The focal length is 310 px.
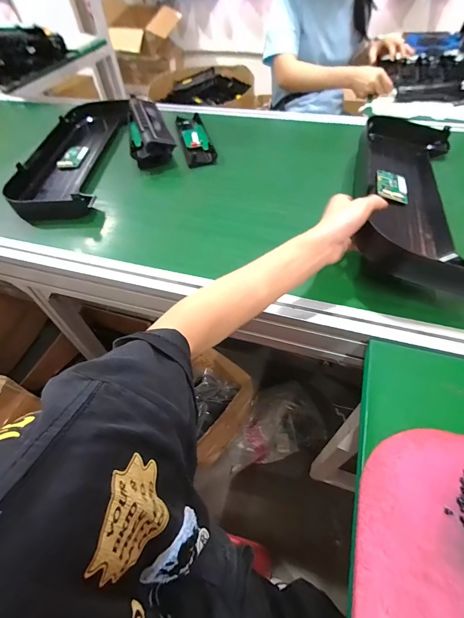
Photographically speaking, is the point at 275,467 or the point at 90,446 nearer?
the point at 90,446

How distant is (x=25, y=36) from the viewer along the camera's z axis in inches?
42.23

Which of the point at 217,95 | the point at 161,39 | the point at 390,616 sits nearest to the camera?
the point at 390,616

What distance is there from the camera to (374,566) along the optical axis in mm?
254

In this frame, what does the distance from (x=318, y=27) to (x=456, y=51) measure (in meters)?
0.493

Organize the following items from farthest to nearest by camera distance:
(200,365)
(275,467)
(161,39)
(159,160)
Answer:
(161,39) > (200,365) > (275,467) > (159,160)

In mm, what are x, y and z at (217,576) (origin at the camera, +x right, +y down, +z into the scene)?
(-18, 345, 394)

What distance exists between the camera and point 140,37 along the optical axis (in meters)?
2.041

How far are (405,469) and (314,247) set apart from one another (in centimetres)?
24.9

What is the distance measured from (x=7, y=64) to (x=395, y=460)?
1569 millimetres

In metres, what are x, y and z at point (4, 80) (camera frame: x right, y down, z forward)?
(-0.801, -0.808, 1.079)

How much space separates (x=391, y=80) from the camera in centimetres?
81.6

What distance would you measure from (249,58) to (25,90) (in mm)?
1728

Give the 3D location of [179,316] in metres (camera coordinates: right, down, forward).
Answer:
(-0.061, 0.009, 0.352)

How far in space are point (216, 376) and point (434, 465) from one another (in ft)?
2.763

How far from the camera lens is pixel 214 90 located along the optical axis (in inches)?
72.85

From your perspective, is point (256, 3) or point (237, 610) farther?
point (256, 3)

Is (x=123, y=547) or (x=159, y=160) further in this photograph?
(x=159, y=160)

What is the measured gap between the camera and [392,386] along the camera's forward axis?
1.175 ft

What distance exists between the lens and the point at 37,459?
139 mm

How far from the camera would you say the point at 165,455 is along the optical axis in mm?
218

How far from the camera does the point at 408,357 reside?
37.0 cm

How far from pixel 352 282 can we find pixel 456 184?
1.262 feet
